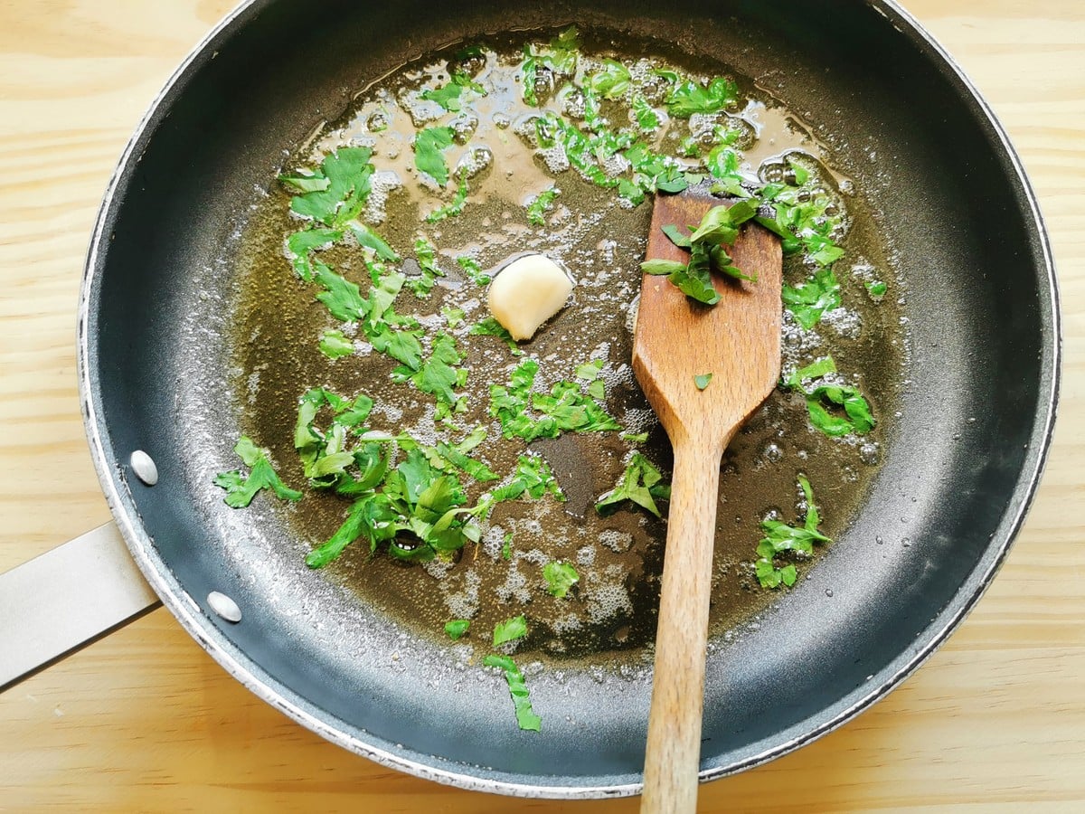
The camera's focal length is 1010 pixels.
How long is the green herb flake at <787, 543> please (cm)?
3

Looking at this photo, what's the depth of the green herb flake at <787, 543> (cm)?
29

